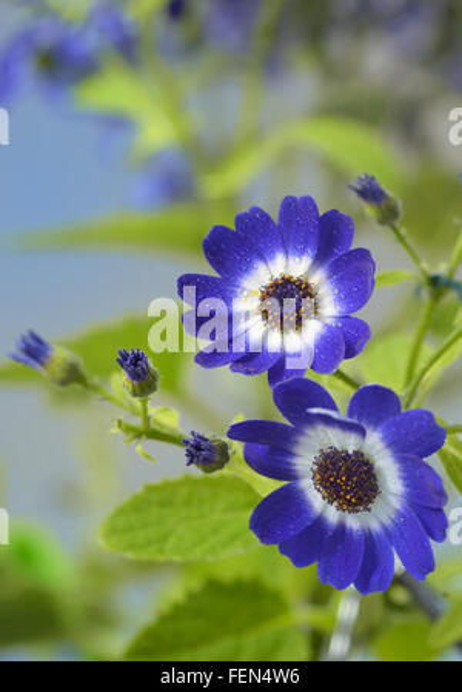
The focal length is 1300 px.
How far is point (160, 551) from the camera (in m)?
0.282
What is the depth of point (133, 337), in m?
0.396
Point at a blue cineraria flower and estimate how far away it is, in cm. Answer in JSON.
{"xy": [348, 483], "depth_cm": 24.9}
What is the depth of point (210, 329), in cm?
25.5
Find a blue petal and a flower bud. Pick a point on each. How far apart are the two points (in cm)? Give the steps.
Blue petal: at (411, 543), depth ≈ 23.8 cm
Flower bud: at (48, 359), depth ≈ 26.5 cm
Gap across the image ≈ 7.8 cm
Depth gap = 26.5 - 23.8 = 2.7 cm
Total distance = sqrt(gap across the image^2 + depth gap^2) = sqrt(7.8^2 + 2.7^2) = 8.3 cm
